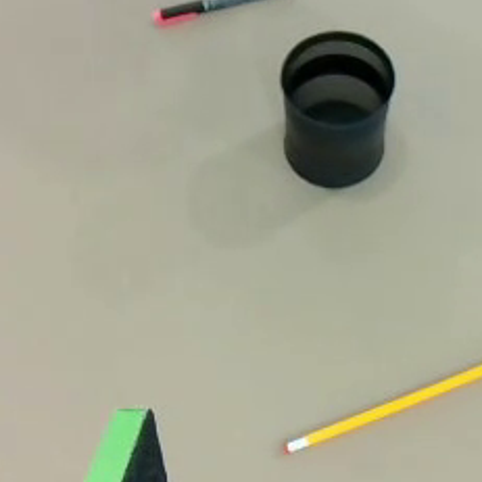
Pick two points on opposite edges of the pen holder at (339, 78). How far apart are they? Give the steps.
Physical span ≈ 12.0 cm
Edge pixels: (336, 32), (336, 186)
Span in pixels = 186 - 32 = 154 px
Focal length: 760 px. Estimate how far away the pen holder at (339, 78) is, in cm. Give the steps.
Depth = focal length · physical span / span in pixels = 760 · 12.0 / 154 = 59.2 cm
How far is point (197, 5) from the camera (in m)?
0.667
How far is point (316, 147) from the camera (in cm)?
55.6
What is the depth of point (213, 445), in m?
0.519
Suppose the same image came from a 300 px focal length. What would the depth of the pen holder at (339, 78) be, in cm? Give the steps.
Depth = focal length · physical span / span in pixels = 300 · 12.0 / 154 = 23.4 cm
